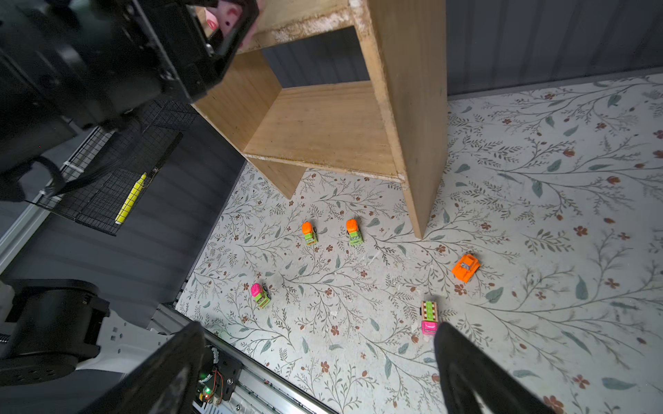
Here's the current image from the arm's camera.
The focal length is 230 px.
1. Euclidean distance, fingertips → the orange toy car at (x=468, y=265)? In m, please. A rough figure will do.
0.41 metres
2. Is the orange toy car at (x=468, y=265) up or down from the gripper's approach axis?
down
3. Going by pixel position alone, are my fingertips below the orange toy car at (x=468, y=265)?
yes
